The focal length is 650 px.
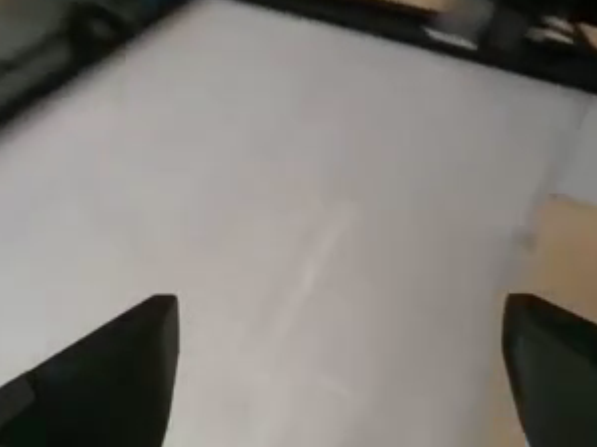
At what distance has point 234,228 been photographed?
48.3cm

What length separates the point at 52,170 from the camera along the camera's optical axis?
1.696 feet

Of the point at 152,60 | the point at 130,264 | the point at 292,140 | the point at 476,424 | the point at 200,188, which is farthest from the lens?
the point at 152,60

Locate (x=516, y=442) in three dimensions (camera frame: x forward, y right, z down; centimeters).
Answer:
(32.0, 10.6, 10.7)

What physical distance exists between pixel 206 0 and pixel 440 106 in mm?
328

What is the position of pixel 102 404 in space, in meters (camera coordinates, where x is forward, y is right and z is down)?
(0.072, -0.022, 0.020)

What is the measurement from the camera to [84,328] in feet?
1.326

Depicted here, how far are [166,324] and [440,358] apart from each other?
1.112ft

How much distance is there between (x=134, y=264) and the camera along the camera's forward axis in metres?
0.447

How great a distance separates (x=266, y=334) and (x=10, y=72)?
2.245 meters

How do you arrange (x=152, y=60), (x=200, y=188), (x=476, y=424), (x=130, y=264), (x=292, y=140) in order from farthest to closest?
(x=152, y=60) > (x=292, y=140) > (x=200, y=188) > (x=130, y=264) > (x=476, y=424)

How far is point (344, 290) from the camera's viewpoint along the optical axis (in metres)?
0.445

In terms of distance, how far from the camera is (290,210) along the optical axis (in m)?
0.503

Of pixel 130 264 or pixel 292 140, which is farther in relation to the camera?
pixel 292 140

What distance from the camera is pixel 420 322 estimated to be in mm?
429

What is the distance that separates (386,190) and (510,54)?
272 millimetres

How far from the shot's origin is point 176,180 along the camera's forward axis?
1.707 ft

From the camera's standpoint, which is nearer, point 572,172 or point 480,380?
point 480,380

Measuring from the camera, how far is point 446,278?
1.512 ft

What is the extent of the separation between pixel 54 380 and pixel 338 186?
46.3cm

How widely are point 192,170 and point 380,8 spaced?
14.58 inches

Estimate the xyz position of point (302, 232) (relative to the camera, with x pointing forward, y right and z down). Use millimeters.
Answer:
(485, 2, 7)

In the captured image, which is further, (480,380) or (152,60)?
(152,60)
